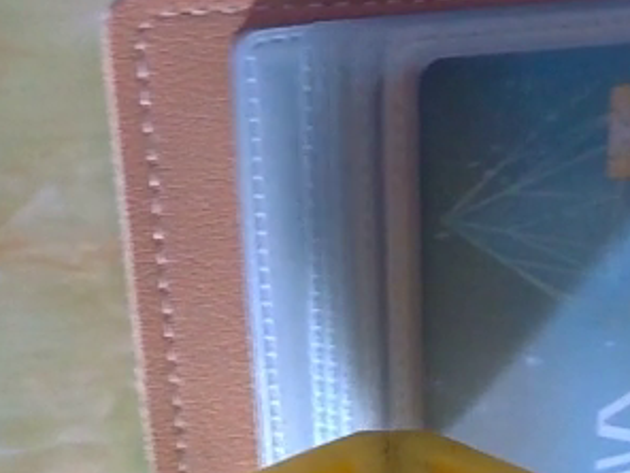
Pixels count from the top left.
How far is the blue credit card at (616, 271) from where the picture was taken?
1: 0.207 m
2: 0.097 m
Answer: 2
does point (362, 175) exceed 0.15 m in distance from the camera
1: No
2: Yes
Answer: 1
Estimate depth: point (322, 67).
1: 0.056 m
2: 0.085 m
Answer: 2
